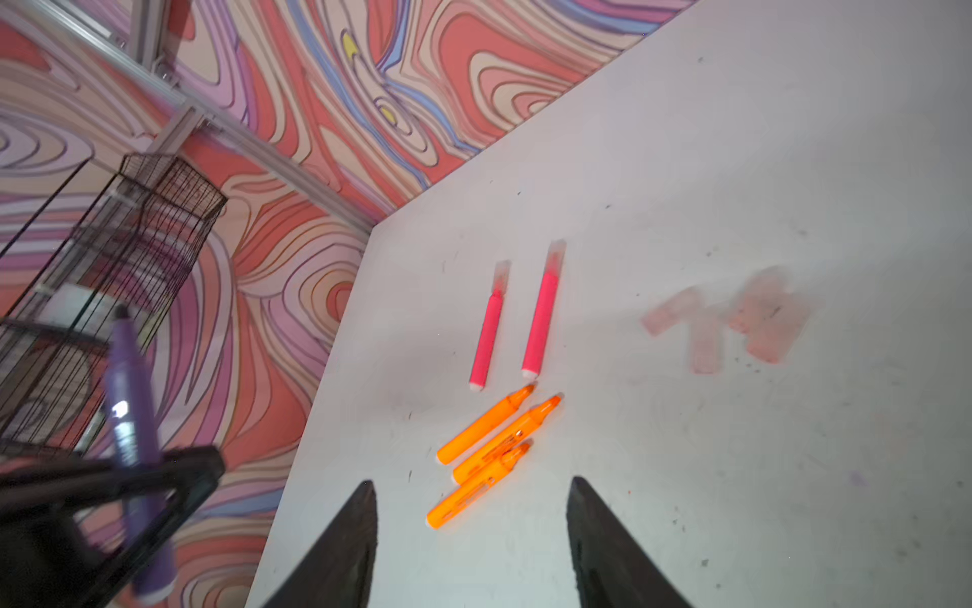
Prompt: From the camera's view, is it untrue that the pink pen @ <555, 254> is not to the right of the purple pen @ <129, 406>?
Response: Yes.

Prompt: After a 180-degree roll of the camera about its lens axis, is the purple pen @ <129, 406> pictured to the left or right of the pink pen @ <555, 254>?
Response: Right.

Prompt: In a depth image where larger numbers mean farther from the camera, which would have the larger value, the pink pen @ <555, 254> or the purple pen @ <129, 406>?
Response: The pink pen.

